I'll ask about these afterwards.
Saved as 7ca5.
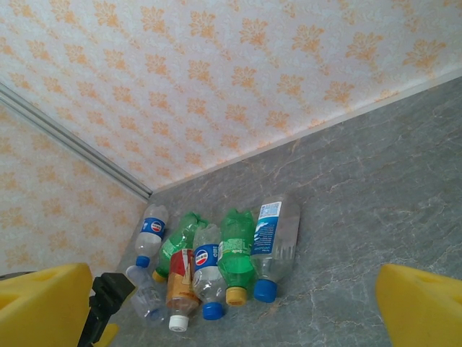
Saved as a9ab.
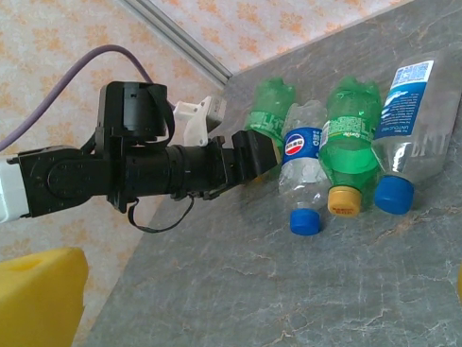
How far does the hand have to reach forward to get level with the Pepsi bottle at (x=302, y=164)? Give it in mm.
268 millimetres
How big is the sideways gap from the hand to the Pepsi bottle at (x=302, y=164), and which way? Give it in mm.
Right by 31 millimetres
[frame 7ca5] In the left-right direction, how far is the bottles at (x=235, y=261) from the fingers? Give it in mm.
Right by 2 millimetres
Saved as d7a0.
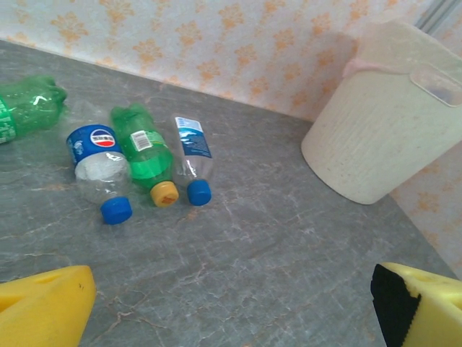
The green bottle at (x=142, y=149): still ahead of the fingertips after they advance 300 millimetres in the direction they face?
Nope
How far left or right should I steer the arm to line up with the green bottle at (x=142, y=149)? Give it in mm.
Left by 108 millimetres
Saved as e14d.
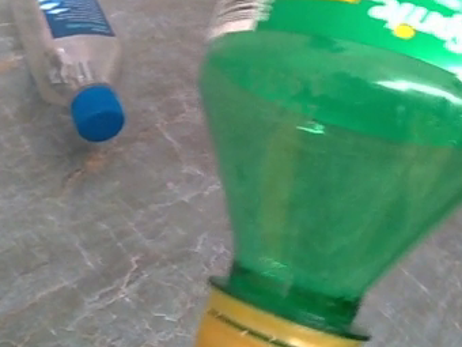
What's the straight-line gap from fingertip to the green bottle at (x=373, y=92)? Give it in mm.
51 millimetres
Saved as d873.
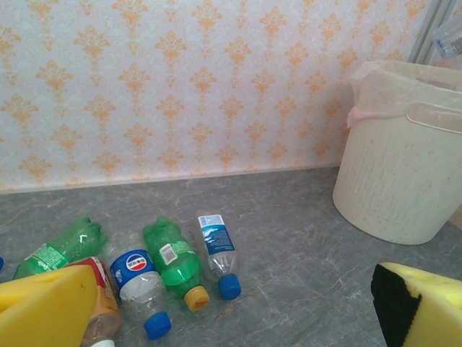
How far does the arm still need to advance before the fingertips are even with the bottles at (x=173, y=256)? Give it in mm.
237 millimetres
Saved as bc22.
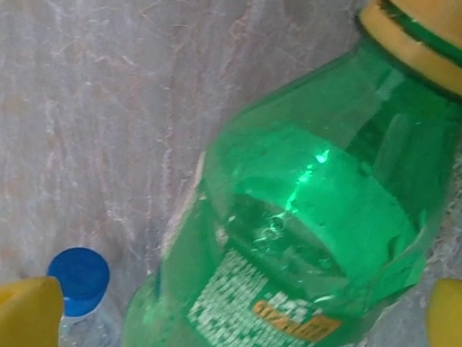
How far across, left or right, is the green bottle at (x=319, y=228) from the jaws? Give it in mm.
Right by 13 millimetres
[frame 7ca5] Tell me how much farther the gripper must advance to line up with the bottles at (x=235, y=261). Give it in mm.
258 millimetres
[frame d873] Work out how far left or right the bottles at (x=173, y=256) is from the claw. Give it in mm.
Left by 80 millimetres
